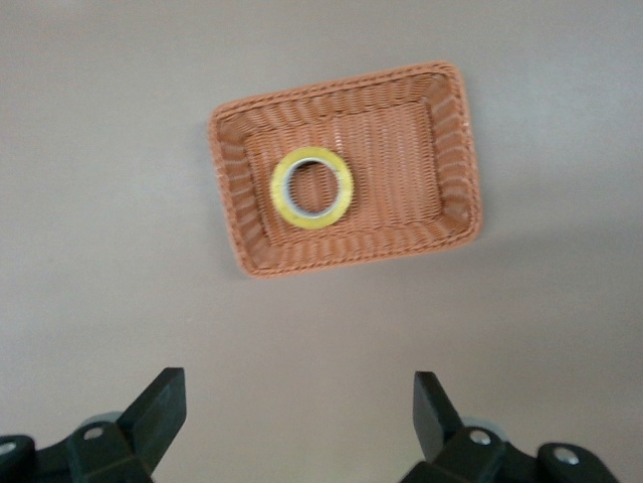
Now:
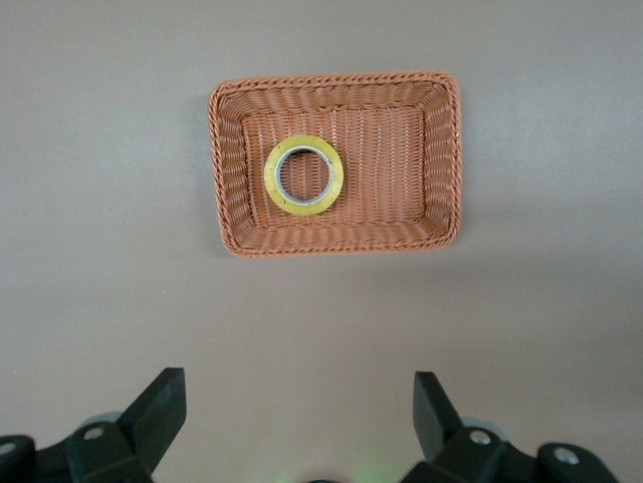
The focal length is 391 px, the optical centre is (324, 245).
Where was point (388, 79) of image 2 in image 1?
[385, 78]
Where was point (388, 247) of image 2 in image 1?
[408, 250]
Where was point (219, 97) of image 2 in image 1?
[217, 121]
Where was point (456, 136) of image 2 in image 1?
[464, 125]
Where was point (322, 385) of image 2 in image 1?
[358, 400]
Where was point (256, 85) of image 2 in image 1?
[252, 103]
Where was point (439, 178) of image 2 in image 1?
[453, 172]
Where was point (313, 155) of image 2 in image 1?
[320, 166]
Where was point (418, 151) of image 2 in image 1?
[427, 146]
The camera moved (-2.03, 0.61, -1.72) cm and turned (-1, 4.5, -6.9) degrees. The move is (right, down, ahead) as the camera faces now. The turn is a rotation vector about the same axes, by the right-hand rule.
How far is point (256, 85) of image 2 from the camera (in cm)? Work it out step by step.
Match in image 1: (252, 103)
Lens distortion: small
With the camera's turn undone = (252, 103) rotated by (1, -4.5, 6.9) degrees = (238, 83)
Disparity in x = 238 - 256 = -18 px
Pixels from centre = 238 - 324 = -86 px
Depth = (focal length * move right - pixels from centre * move ahead) / disparity = (391 * (-2.03) - (-86) * (-1.72)) / (-18) = (-793.73 - 147.92) / (-18) = -941.65 / (-18) = 52.3 cm
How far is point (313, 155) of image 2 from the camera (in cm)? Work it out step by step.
Match in image 1: (320, 166)
Lens distortion: small
With the camera's turn undone = (320, 166) rotated by (1, -4.5, 6.9) degrees = (299, 157)
Disparity in x = 299 - 313 = -14 px
Pixels from centre = 299 - 324 = -25 px
Depth = (focal length * move right - pixels from centre * move ahead) / disparity = (391 * (-2.03) - (-25) * (-1.72)) / (-14) = (-793.73 - 43) / (-14) = -836.73 / (-14) = 59.8 cm
